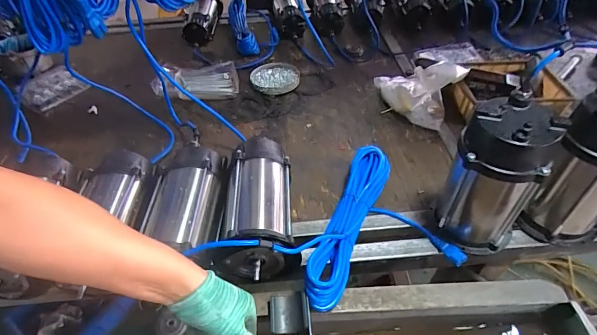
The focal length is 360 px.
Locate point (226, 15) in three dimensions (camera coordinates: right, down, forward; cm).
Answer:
(-26.3, -55.1, 130.4)

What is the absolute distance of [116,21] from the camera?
1212 millimetres

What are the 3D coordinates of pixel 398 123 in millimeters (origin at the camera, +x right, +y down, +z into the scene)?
(243, -106, 899)

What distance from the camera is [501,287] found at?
621 mm

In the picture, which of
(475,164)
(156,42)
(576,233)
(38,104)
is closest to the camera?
(475,164)

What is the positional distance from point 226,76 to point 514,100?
74.5 cm

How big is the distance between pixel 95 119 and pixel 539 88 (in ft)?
3.694

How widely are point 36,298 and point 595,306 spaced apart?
1.666 metres

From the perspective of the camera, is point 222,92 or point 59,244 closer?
point 59,244

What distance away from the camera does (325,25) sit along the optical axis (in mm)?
1192

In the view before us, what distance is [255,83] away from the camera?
3.292 feet

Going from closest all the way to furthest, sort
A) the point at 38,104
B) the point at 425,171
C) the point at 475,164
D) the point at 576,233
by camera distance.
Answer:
the point at 475,164 < the point at 576,233 < the point at 425,171 < the point at 38,104

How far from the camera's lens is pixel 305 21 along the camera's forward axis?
1.116m

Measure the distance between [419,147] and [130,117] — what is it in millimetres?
733

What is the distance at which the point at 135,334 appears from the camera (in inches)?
48.92

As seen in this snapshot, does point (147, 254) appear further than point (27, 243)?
Yes

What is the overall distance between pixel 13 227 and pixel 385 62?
989 mm

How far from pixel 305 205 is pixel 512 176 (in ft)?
1.196

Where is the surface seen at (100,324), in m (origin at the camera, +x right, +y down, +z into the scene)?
(-0.692, 0.552, 1.203)

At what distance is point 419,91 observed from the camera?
0.870 m

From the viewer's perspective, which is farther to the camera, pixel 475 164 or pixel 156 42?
pixel 156 42

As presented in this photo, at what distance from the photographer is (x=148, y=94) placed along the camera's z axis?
1010mm

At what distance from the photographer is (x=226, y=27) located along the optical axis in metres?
1.235
